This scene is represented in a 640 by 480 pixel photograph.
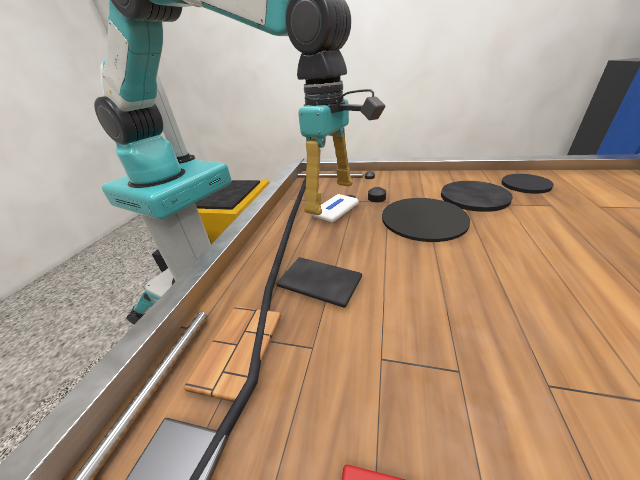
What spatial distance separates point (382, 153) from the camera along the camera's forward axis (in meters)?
2.263

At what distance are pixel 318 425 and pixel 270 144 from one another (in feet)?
8.088

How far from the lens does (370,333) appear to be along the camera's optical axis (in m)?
0.365

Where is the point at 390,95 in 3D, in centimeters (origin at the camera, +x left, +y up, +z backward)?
(-53.8, 110.2, -200.7)

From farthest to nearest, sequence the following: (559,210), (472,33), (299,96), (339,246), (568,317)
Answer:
(299,96)
(472,33)
(559,210)
(339,246)
(568,317)

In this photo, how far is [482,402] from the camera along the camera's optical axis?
0.283m

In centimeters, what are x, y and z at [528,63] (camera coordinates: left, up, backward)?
(-137.0, 116.0, -172.9)

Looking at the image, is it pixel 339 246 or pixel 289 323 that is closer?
pixel 289 323

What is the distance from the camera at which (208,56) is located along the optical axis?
2.141 m

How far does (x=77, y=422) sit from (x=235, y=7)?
565 mm

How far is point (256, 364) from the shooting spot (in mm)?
329

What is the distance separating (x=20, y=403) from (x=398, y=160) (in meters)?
1.832

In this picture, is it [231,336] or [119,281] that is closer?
[231,336]

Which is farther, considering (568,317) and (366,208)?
(366,208)

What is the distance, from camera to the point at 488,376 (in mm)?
304

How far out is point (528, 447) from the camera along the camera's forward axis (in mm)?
248

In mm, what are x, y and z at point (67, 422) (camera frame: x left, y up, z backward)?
(259, -187, -270)

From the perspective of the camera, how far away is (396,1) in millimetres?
1704

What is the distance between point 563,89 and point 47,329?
11.481 feet

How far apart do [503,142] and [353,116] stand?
3.835ft

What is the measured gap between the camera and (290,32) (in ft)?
1.215

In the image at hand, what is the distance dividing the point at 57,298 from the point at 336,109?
7.165ft

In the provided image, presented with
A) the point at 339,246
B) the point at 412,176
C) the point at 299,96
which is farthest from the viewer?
the point at 299,96
